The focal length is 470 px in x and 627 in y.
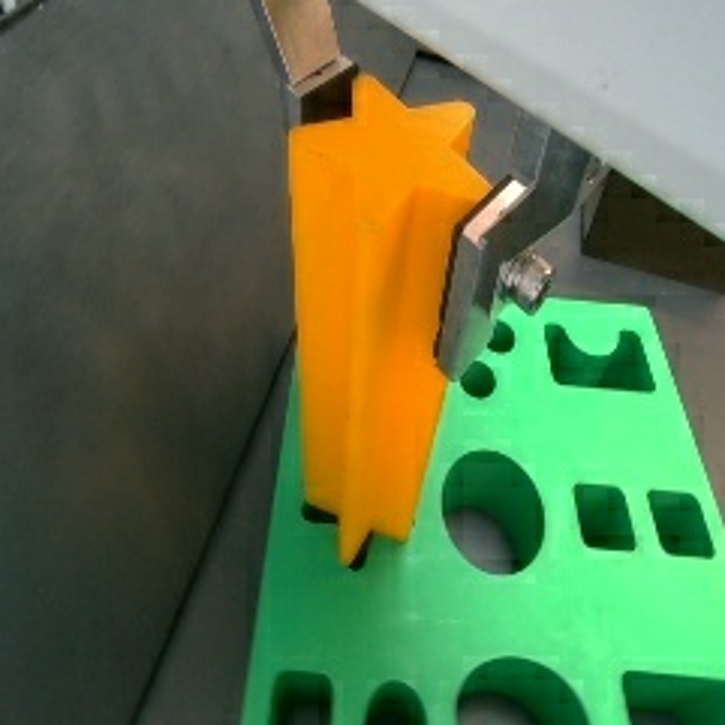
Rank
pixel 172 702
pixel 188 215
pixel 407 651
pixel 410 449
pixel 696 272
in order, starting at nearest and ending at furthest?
pixel 410 449, pixel 407 651, pixel 172 702, pixel 188 215, pixel 696 272

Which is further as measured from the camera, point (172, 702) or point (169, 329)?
point (169, 329)

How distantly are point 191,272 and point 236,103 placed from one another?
115 mm

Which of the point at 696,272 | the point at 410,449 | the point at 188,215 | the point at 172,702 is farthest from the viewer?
the point at 696,272

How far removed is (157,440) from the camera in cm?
26.3

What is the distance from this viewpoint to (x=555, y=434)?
10.34 inches

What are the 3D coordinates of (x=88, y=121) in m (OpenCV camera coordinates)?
(-0.155, -0.102, 0.265)

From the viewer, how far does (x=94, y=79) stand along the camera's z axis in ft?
0.891

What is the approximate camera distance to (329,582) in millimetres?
221

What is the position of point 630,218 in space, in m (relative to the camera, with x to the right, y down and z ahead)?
(0.219, -0.088, 0.385)

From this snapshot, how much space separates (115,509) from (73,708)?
0.069 m

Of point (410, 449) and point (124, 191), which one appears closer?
point (410, 449)

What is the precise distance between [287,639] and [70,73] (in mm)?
257

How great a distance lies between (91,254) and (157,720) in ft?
0.611

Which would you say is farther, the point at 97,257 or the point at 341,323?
the point at 97,257

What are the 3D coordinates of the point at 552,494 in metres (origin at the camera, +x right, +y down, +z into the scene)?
(0.099, 0.052, 0.245)

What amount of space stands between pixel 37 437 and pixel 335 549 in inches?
5.77

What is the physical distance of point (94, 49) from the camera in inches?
10.82

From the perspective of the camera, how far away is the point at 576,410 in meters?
0.271

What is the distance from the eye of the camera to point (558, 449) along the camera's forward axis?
25.8 centimetres

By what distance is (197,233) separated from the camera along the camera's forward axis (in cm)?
30.5

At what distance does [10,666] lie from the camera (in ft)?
0.648

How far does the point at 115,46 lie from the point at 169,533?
0.729ft
